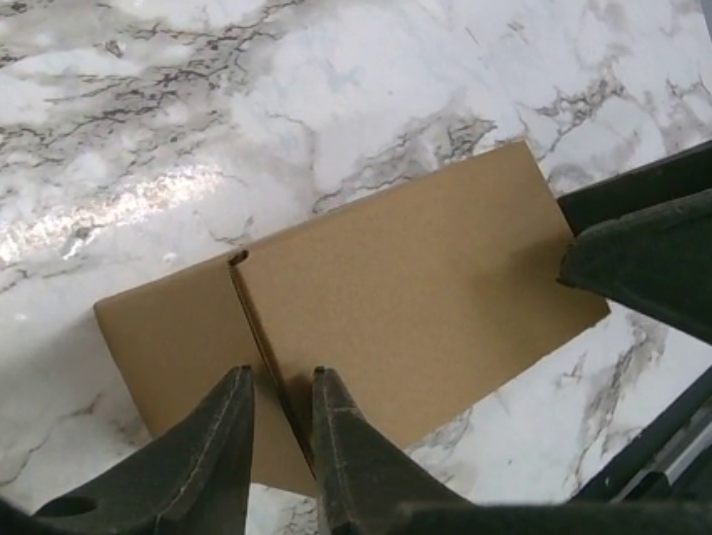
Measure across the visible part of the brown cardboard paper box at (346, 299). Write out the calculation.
True span ≈ 5.8 cm
Endpoints: (315, 219), (403, 445)
Span in the image = √((403 − 315)² + (445 − 219)²) = 243 px
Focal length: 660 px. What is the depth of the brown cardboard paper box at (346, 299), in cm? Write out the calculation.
Depth = focal length × true span ÷ span in the image = 660 × 5.8 ÷ 243 = 15.8 cm
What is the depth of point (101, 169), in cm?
23.1
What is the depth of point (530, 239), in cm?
18.9
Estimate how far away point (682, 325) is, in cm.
15.2
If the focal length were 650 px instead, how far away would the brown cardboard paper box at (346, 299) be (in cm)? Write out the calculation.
Depth = focal length × true span ÷ span in the image = 650 × 5.8 ÷ 243 = 15.5 cm
